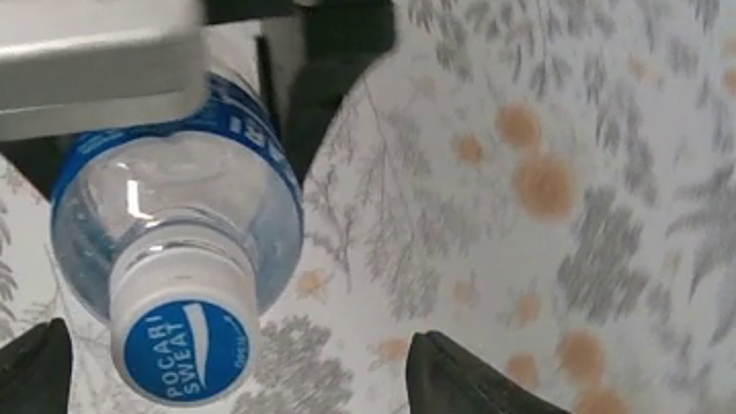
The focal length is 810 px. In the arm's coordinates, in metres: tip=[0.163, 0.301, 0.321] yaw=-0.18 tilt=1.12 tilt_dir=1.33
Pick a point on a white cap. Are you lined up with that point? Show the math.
White cap: at (183, 281)
Going straight down, the gripper lands at: (234, 351)
Gap right in the picture ≈ -0.009 m
Gap up in the picture ≈ 0.013 m
Picture right, in the arm's axes = (cos(yaw), sin(yaw)) = (cos(-0.18), sin(-0.18)) = (0.984, -0.179)
Picture up, in the arm's axes = (-sin(yaw), cos(yaw)) = (0.179, 0.984)
Move = gap right × picture right + gap up × picture up = -0.009 × (0.984, -0.179) + 0.013 × (0.179, 0.984) = (-0.007, 0.014) m
Goal = tip + move = (0.163, 0.301) + (-0.007, 0.014) = (0.156, 0.315) m
Length of the move = √((-0.007)² + 0.014²) = 0.016 m
Lined up (within 0.02 m)? 0.016 < 0.02, so yes
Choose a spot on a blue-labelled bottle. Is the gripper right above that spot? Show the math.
Blue-labelled bottle: at (177, 216)
Going straight down, the gripper lands at: (234, 351)
Gap right in the picture ≈ -0.011 m
Gap up in the picture ≈ 0.031 m
Picture right, in the arm's axes = (cos(yaw), sin(yaw)) = (cos(-0.18), sin(-0.18)) = (0.984, -0.179)
Picture up, in the arm's axes = (-sin(yaw), cos(yaw)) = (0.179, 0.984)
Move = gap right × picture right + gap up × picture up = -0.011 × (0.984, -0.179) + 0.031 × (0.179, 0.984) = (-0.005, 0.032) m
Goal = tip + move = (0.163, 0.301) + (-0.005, 0.032) = (0.158, 0.333) m
Length of the move = √((-0.005)² + 0.032²) = 0.032 m
Lined up (within 0.02 m)? 0.032 ≥ 0.02, so no
